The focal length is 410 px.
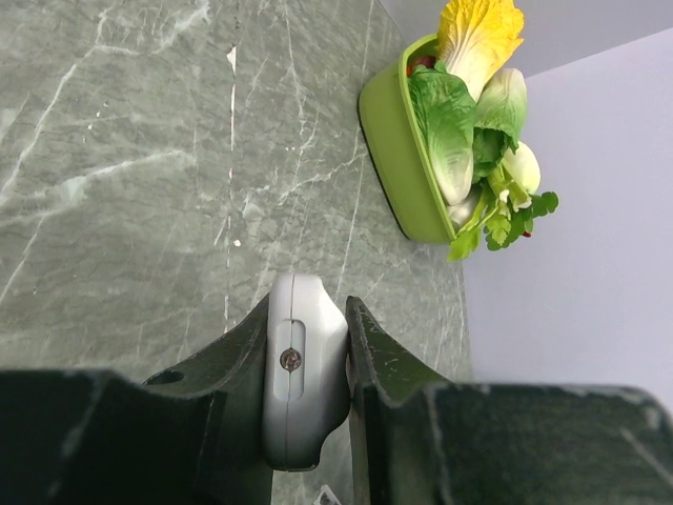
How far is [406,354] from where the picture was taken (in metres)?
0.092

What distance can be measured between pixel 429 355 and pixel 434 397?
0.607 m

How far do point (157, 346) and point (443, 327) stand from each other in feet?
1.680

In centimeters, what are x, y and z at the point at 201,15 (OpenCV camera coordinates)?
(-10.8, -19.3, 32.9)

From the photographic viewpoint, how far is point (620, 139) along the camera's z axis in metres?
0.728

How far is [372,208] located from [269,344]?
0.438 m

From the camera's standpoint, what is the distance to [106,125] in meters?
0.248

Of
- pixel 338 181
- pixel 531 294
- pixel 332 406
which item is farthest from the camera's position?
pixel 531 294

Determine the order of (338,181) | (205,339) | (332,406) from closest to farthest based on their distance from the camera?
(332,406)
(205,339)
(338,181)

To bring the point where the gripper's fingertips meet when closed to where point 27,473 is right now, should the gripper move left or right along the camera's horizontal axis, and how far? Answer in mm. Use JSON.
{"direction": "left", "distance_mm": 17}

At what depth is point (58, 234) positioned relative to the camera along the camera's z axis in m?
0.217

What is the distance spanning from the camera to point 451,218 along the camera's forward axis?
1.781 ft

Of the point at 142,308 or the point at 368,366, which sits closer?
the point at 368,366

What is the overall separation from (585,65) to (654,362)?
55.2 centimetres

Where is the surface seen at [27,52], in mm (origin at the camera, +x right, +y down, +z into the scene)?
(-165, -109, 218)

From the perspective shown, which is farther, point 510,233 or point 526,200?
point 510,233

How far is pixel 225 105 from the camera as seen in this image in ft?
1.100

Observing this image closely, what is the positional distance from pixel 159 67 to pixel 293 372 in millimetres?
283

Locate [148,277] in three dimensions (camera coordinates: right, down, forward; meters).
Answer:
(-0.117, 0.014, 0.257)

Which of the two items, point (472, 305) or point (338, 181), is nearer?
point (338, 181)

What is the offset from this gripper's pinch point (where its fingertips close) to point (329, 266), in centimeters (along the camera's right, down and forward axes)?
(0.0, -0.6, 27.7)

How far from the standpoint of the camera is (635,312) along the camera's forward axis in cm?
67.4

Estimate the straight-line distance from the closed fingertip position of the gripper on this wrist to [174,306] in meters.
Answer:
0.156

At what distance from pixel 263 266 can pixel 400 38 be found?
56.4 centimetres

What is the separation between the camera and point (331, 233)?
44.0 centimetres

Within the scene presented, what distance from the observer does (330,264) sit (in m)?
0.429

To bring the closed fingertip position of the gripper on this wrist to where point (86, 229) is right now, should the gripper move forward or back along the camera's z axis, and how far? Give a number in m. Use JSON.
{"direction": "forward", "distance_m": 0.080}
